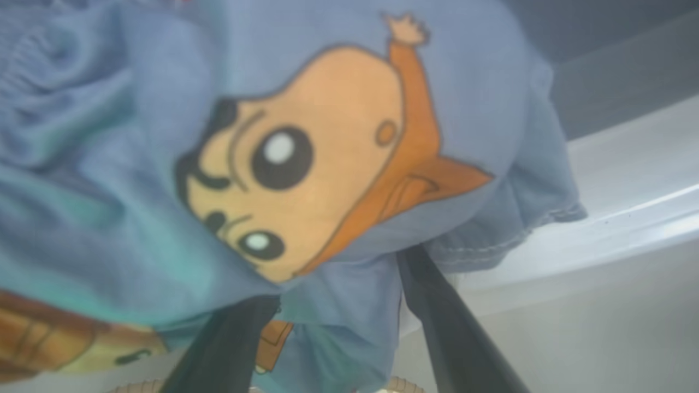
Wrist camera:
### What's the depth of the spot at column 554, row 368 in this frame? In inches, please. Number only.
15

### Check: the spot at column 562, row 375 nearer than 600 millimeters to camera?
yes

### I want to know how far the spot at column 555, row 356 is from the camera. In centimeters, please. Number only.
38

